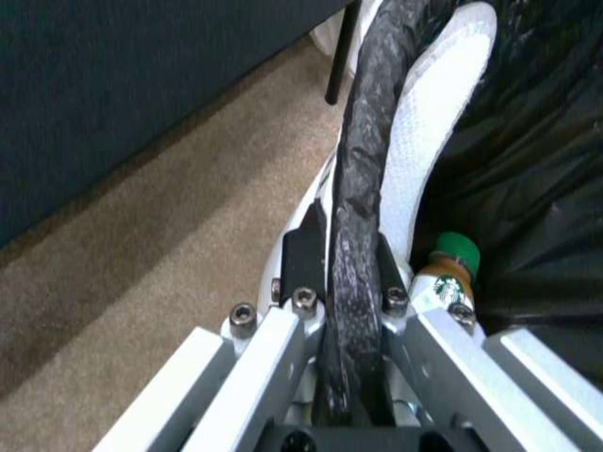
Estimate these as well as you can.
[INFO] the spot at pixel <205, 92> depth estimate (centimetres): 29.9
[INFO] the spot at pixel <468, 156> depth estimate (centimetres): 23.7
[INFO] the spot at pixel <272, 218> depth estimate (centimetres): 49.0
[INFO] the spot at pixel <19, 78> depth estimate (centimetres): 17.9
[INFO] the spot at pixel <144, 122> depth estimate (centimetres): 26.3
[INFO] the spot at pixel <431, 222> depth estimate (centimetres): 27.6
